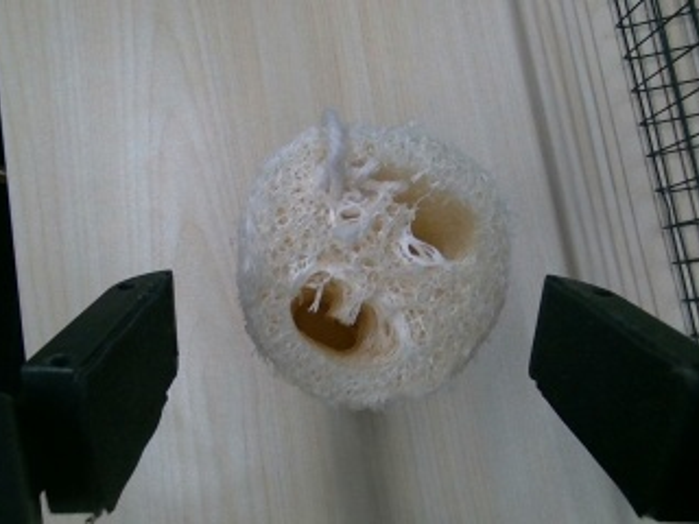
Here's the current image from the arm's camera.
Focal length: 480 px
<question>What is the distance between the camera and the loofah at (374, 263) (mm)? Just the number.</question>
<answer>100</answer>
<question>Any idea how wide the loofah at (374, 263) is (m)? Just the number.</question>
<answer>0.058</answer>
